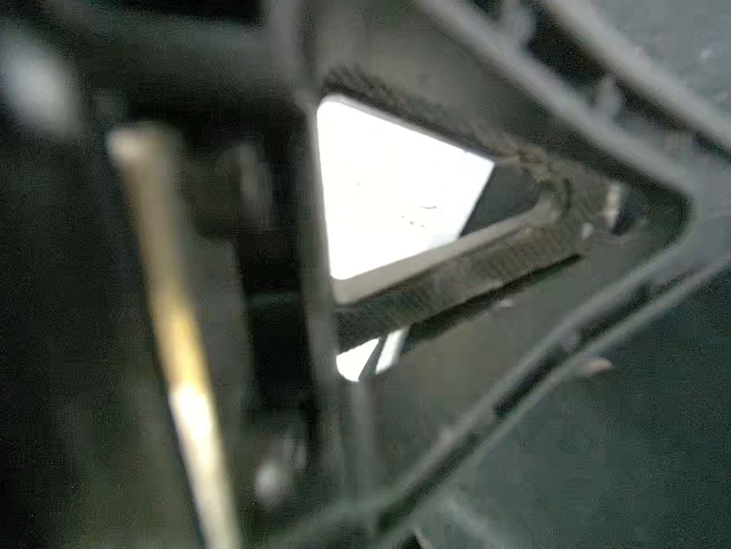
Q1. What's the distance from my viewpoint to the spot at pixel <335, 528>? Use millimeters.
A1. 60 mm

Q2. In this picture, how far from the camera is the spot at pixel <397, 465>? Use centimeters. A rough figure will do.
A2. 7 cm

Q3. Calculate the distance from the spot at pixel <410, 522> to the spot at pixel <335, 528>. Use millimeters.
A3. 28 mm

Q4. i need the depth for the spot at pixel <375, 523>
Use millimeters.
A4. 61 mm

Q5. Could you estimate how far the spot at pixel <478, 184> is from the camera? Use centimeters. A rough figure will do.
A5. 8 cm

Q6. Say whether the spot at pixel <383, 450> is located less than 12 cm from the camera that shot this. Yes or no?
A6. Yes

